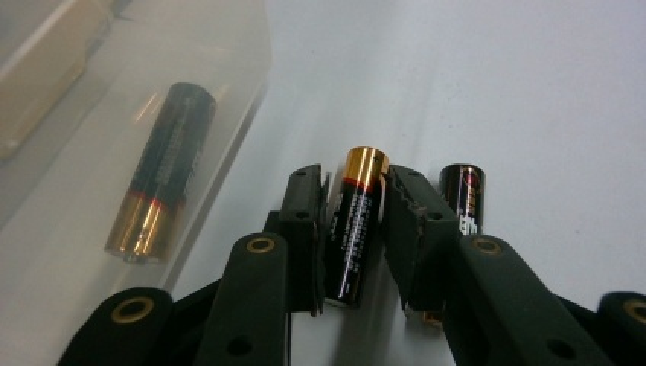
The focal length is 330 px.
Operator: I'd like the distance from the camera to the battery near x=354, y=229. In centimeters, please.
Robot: approx. 8.8 cm
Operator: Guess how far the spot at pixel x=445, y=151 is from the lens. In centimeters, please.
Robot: approx. 12.2 cm
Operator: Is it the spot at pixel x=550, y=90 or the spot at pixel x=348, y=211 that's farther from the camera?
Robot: the spot at pixel x=550, y=90
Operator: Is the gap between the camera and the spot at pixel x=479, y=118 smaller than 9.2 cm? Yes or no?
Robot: no
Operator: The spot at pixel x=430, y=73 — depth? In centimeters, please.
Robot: approx. 13.9 cm
